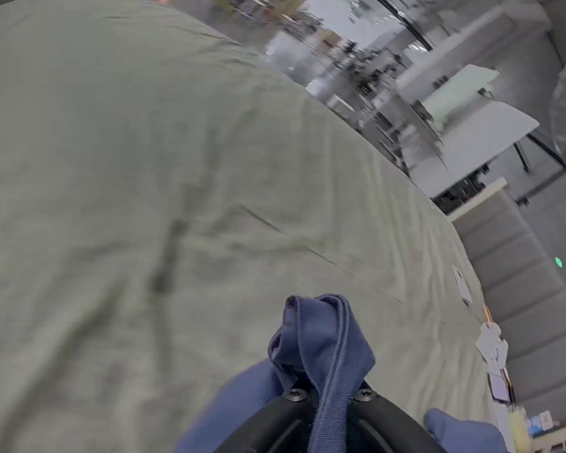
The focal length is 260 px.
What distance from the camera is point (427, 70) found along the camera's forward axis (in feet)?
14.484

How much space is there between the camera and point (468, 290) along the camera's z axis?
2.462 feet

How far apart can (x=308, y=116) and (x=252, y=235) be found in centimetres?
54.1

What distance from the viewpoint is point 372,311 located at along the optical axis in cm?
36.5

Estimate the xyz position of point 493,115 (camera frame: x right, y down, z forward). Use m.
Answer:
(2.553, -1.551, 2.459)

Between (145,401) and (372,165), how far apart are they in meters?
0.854

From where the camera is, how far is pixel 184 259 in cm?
24.4

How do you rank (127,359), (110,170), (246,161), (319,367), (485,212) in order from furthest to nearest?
(485,212) > (246,161) > (110,170) > (127,359) > (319,367)

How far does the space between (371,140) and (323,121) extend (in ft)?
9.893

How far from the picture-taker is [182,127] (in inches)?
14.19

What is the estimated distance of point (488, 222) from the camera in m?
0.969

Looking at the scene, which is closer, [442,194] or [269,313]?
[269,313]

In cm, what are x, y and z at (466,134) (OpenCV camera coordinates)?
(227.0, -128.6, 272.7)

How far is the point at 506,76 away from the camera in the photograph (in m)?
4.006

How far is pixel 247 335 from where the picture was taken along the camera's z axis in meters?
0.232

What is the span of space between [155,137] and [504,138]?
10.402ft

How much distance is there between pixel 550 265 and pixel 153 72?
131.5 centimetres

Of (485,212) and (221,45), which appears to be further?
(485,212)

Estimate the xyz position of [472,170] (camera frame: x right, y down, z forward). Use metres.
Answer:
(1.968, -0.671, 2.284)

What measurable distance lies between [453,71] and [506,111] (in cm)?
292.6

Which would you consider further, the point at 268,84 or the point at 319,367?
the point at 268,84

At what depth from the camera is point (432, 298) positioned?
0.526 meters

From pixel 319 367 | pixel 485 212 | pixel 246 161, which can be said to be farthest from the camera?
pixel 485 212
